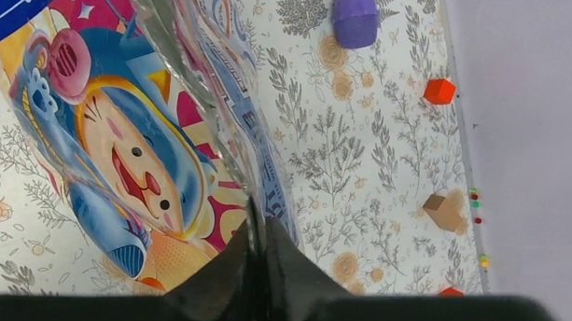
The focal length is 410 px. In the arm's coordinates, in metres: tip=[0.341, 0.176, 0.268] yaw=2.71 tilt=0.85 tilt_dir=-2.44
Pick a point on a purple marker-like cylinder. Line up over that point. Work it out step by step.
Purple marker-like cylinder: pixel (355, 19)
Where the gripper would land: (145, 164)
Error right in the image ≈ 0.211 m
Error up in the image ≈ 0.147 m
Image right, in the arm's axes = (cos(yaw), sin(yaw)) = (cos(2.71), sin(2.71)) = (-0.908, 0.418)
Image up, in the arm's axes = (-sin(yaw), cos(yaw)) = (-0.418, -0.908)
Move = error right · image right + error up · image up = 0.211 · (-0.908, 0.418) + 0.147 · (-0.418, -0.908) = (-0.253, -0.045) m
New position = tip + move = (0.341, 0.176) + (-0.253, -0.045) = (0.088, 0.131) m
Distance to move = √((-0.253)² + (-0.045)²) = 0.257 m
Lined up to begin with (within 0.02 m)? 0.257 ≥ 0.02, so no
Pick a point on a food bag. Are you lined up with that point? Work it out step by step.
Food bag: pixel (143, 124)
Where the gripper would land: (145, 164)
Error right in the image ≈ -0.035 m
Error up in the image ≈ 0.037 m
Image right, in the arm's axes = (cos(yaw), sin(yaw)) = (cos(2.71), sin(2.71)) = (-0.908, 0.418)
Image up, in the arm's axes = (-sin(yaw), cos(yaw)) = (-0.418, -0.908)
Move = error right · image right + error up · image up = -0.035 · (-0.908, 0.418) + 0.037 · (-0.418, -0.908) = (0.016, -0.048) m
New position = tip + move = (0.341, 0.176) + (0.016, -0.048) = (0.357, 0.128) m
Distance to move = √(0.016² + (-0.048)²) = 0.051 m
Lined up (within 0.02 m)? 0.051 ≥ 0.02, so no
